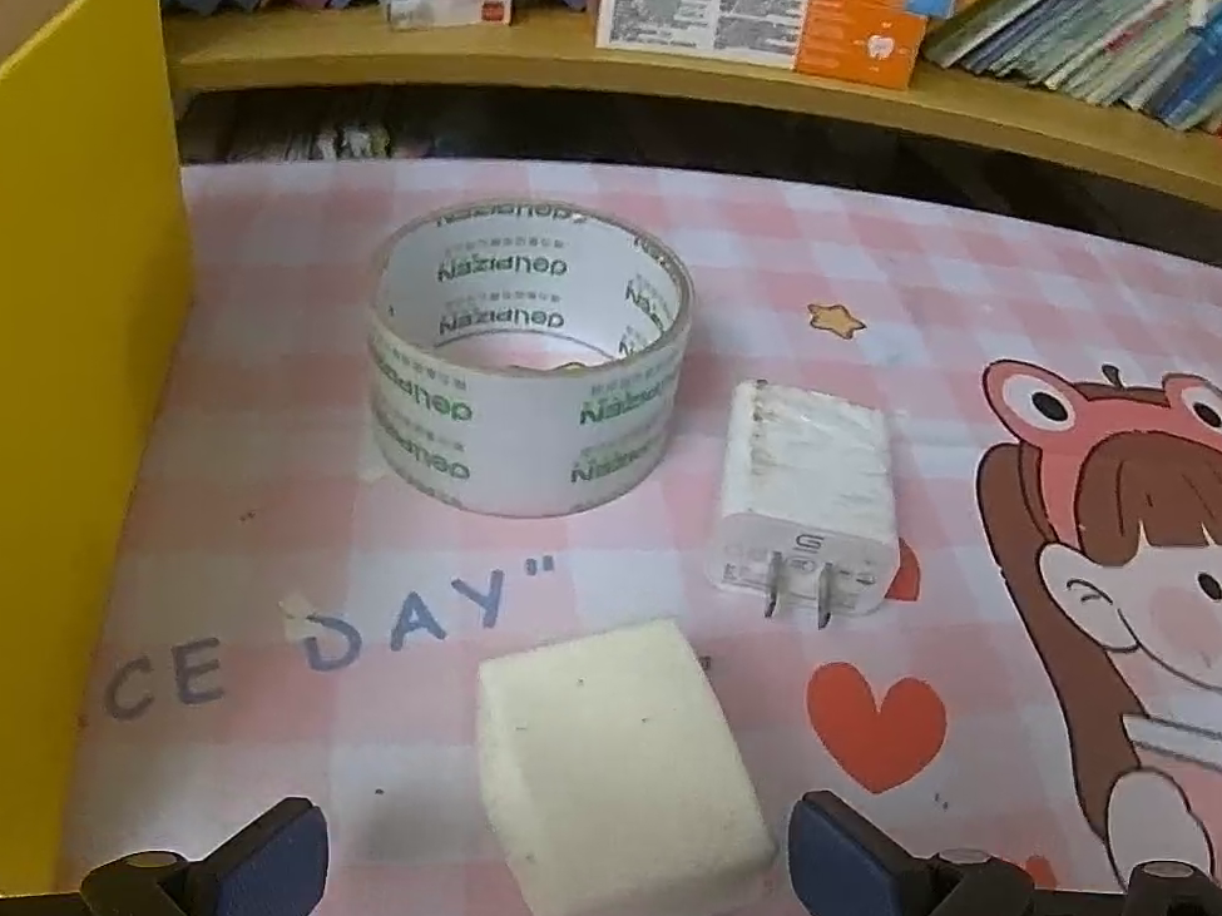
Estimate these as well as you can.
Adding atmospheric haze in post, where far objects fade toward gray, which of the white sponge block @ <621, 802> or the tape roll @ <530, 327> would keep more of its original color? the white sponge block
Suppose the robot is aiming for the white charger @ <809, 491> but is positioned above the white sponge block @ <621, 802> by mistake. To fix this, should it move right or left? right
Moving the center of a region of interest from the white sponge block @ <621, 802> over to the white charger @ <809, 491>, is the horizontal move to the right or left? right
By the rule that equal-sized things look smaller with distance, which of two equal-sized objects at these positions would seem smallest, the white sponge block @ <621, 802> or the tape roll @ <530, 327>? the tape roll
